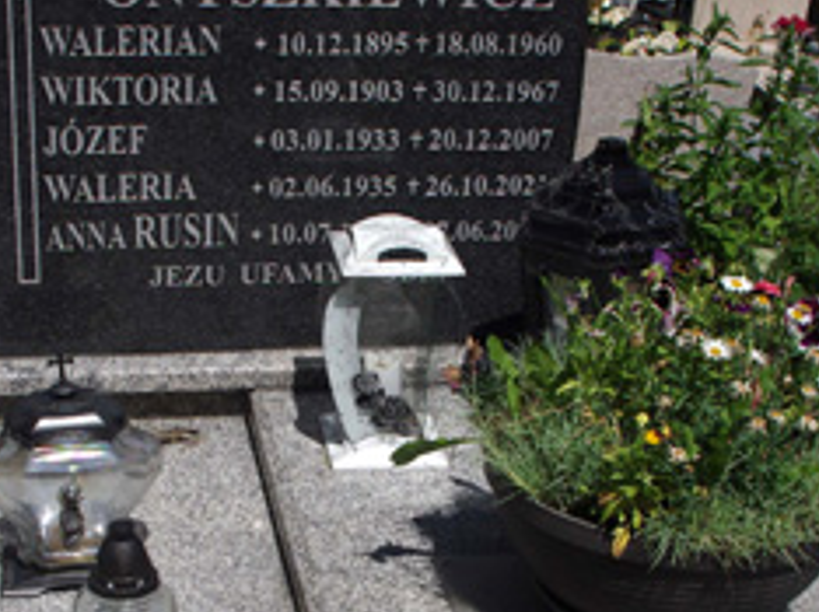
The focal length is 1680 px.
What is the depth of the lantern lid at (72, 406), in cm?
197.4
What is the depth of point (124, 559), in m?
1.644
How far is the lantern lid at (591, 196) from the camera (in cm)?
233.1
